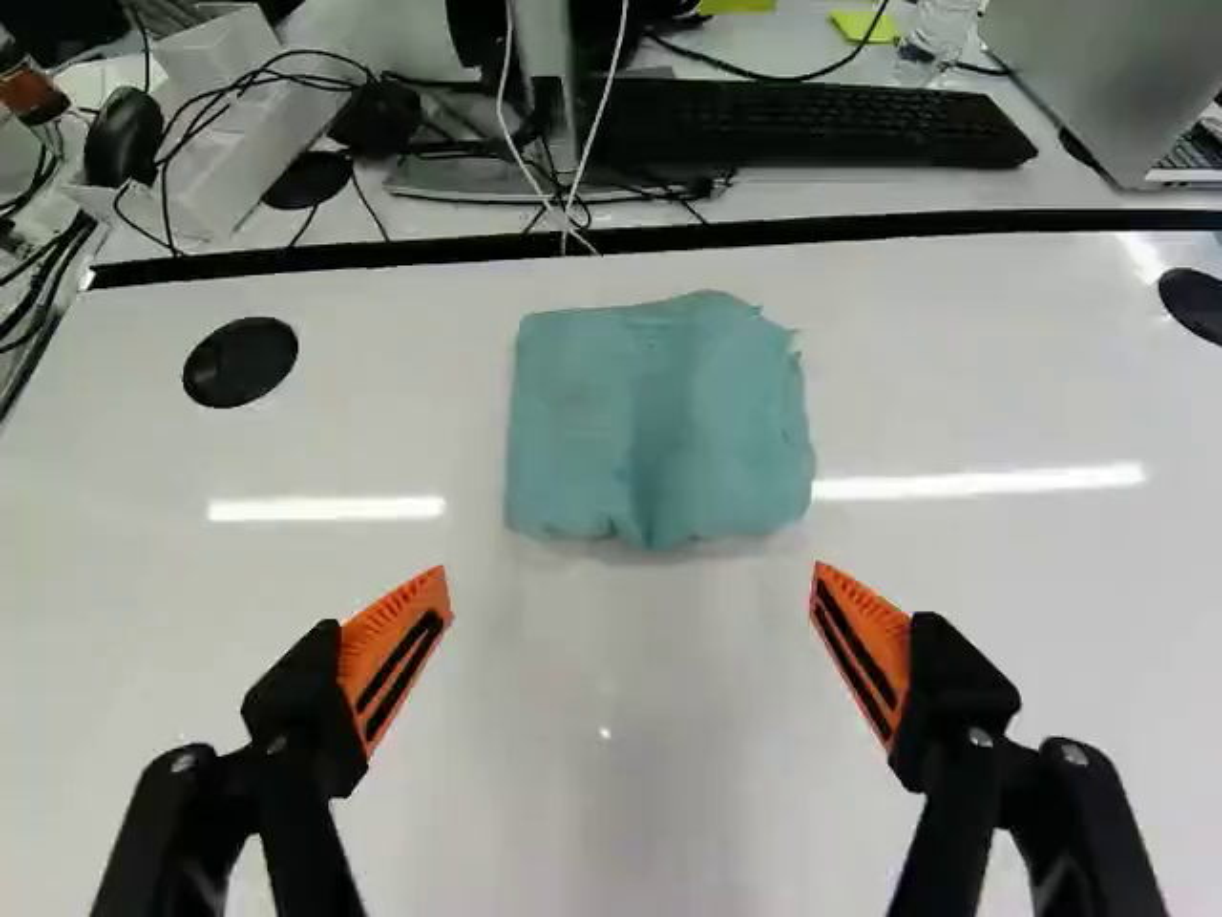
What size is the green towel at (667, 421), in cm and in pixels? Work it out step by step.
Real size: about 21.0 cm
Edges: (508, 443), (803, 403)
Size in the image = sqrt((803 - 508)^2 + (443 - 403)^2) = 298 px
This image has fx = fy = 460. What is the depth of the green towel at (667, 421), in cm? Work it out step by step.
Depth = focal length * real size / size in the image = 460 * 21.0 / 298 = 32.4 cm
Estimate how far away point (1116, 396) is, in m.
0.348
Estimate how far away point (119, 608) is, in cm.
27.6
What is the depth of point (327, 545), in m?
0.300
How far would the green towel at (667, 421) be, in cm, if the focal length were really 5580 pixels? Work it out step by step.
Depth = focal length * real size / size in the image = 5580 * 21.0 / 298 = 393.2 cm
